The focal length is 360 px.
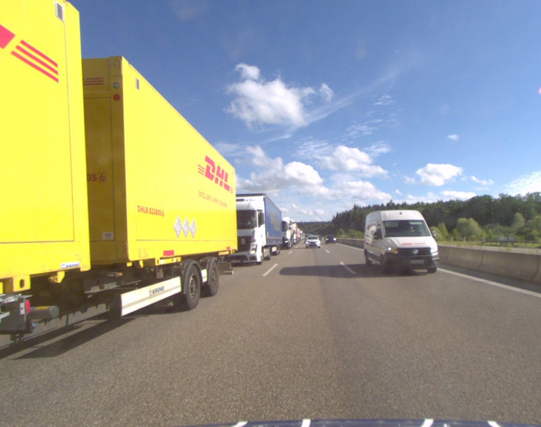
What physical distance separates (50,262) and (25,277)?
33cm

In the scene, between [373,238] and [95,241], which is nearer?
[95,241]

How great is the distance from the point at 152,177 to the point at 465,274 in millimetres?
12076

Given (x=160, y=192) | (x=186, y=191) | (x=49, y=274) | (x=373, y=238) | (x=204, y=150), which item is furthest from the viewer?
(x=373, y=238)

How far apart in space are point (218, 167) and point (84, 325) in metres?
5.76

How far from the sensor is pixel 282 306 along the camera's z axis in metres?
8.52

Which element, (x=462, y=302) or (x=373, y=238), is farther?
(x=373, y=238)

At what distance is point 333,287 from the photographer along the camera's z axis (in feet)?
36.4

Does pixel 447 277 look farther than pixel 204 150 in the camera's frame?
Yes

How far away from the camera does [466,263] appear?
14.6 m

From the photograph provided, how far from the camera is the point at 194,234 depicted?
809 cm

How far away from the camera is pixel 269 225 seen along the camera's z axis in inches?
919

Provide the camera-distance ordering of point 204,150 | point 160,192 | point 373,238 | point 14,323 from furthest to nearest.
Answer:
1. point 373,238
2. point 204,150
3. point 160,192
4. point 14,323

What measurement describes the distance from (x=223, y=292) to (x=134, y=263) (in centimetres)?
602

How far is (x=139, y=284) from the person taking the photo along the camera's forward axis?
662 centimetres

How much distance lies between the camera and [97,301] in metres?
5.42

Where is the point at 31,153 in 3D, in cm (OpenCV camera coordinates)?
(-213, -53, 358)

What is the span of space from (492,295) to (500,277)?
356 centimetres

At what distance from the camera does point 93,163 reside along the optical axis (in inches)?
205

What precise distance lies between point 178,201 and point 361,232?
550 inches

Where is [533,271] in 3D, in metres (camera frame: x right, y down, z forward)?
(7.92, 1.72, 10.01)

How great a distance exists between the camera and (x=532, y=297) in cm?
816

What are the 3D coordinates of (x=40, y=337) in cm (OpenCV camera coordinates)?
(-221, 121, 370)
